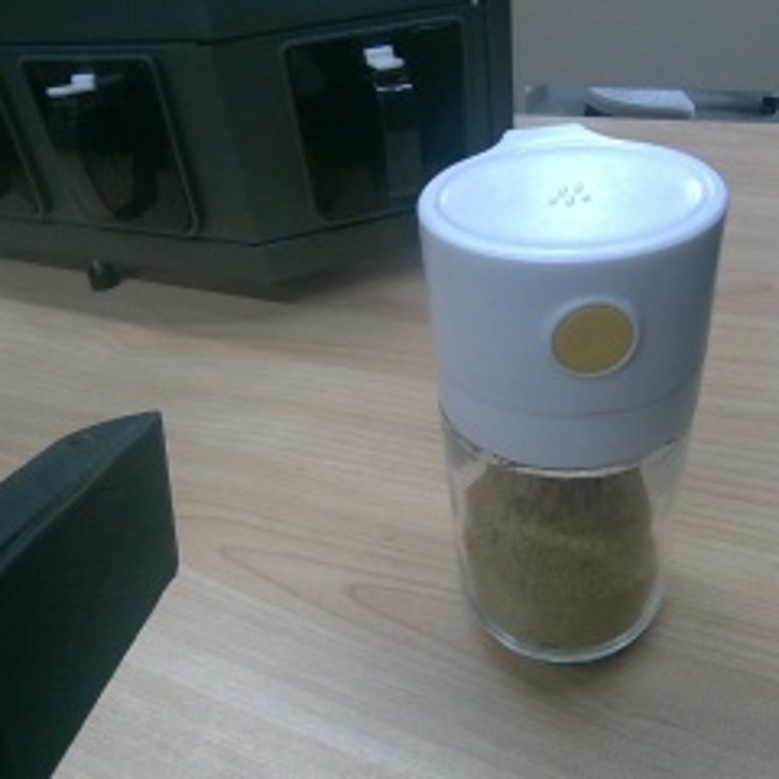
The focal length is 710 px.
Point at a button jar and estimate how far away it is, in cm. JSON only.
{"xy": [572, 391], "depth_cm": 14.3}
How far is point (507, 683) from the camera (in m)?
0.210
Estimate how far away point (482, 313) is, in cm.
13.9
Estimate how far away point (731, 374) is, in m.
0.318
